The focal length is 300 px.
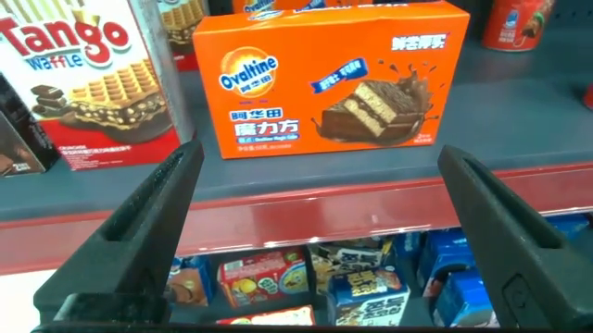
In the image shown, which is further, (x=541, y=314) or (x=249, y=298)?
(x=249, y=298)

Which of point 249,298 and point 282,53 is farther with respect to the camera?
point 249,298

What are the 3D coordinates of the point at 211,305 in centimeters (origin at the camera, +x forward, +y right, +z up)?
(56.3, -15.6, -24.9)

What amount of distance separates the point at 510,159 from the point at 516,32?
0.255m

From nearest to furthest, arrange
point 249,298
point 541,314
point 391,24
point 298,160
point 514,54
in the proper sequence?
point 541,314 < point 391,24 < point 298,160 < point 514,54 < point 249,298

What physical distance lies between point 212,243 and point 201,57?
128mm

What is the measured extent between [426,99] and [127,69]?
0.208m

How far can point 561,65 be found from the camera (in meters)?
0.370

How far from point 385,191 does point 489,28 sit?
33.8cm

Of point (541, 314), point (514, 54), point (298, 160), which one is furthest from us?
point (514, 54)

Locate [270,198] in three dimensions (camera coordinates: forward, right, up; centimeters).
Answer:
(21.5, -1.8, -1.9)

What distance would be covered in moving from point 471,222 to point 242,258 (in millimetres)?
488

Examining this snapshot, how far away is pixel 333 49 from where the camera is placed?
0.640ft

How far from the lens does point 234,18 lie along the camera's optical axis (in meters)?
0.198

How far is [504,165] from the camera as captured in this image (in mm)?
236

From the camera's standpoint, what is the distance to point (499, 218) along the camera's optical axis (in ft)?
0.284

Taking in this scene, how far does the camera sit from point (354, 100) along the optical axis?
21.9 centimetres

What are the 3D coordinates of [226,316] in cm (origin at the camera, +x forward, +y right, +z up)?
(55.1, -12.6, -26.4)

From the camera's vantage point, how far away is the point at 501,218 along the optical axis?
8.6cm

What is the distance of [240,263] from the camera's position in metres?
0.536

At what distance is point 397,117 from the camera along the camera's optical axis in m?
0.230

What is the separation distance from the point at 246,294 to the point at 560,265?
53.6 centimetres

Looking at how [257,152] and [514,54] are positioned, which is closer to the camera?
[257,152]
